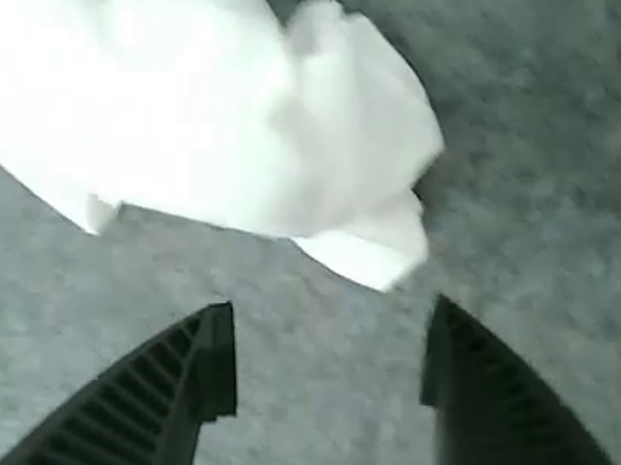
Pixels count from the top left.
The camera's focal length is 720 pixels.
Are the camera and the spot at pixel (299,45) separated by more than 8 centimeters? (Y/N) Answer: Y
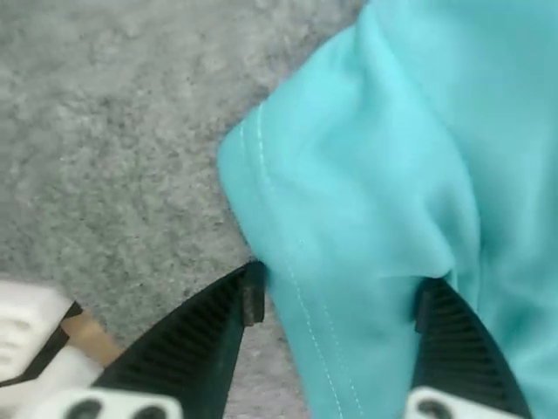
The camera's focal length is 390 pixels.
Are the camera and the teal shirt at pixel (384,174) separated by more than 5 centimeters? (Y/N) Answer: Y
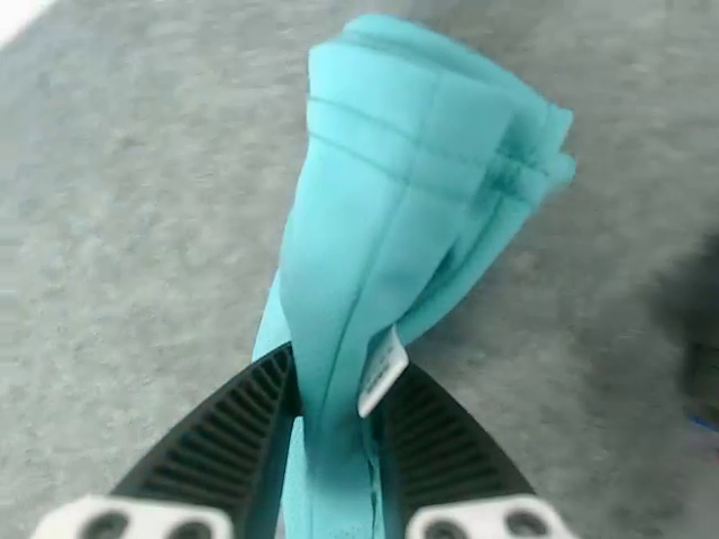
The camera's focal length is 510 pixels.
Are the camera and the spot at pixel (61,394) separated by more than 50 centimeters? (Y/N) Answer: N
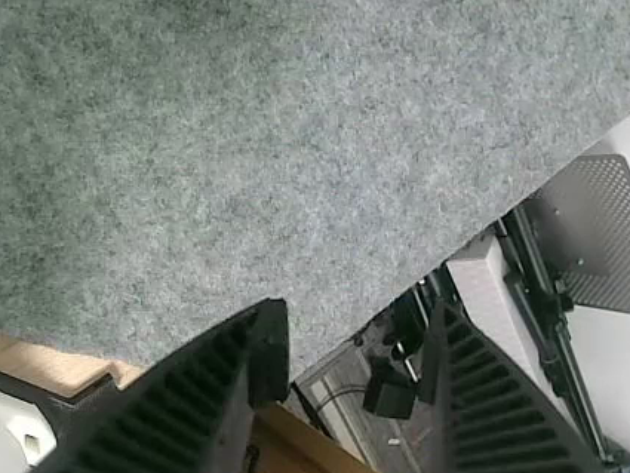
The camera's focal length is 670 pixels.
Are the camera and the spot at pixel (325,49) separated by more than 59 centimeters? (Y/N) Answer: N
